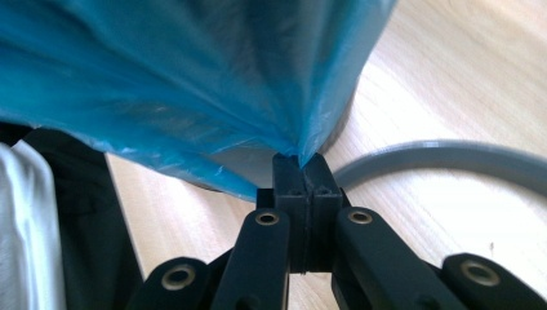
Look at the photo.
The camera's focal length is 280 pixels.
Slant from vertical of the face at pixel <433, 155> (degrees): 25°
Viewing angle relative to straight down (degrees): 24°
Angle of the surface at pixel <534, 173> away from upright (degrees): 30°
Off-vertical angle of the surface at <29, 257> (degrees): 67°
